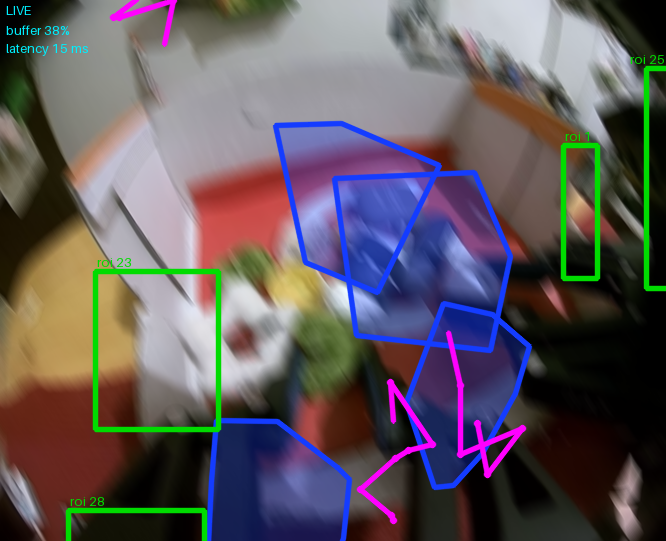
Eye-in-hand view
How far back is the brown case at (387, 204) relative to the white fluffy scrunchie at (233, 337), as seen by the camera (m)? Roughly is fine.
0.04 metres
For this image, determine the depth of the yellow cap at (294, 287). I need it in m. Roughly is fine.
0.14 metres
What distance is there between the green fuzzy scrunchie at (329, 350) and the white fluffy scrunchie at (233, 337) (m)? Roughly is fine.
0.05 metres
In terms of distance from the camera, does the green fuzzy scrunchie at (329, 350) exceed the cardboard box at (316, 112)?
no
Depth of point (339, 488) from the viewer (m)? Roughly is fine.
0.09 metres
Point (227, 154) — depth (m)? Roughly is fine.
0.16 metres
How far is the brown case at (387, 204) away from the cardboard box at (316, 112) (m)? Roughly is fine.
0.09 metres
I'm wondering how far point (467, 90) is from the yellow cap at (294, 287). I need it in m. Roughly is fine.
0.24 metres
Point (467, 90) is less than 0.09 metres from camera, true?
no
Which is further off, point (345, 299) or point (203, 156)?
point (203, 156)
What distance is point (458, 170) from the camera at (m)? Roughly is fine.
0.23 metres
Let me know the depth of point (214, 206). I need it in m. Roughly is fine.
0.19 metres
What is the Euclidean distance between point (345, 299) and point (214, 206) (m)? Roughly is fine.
0.14 metres
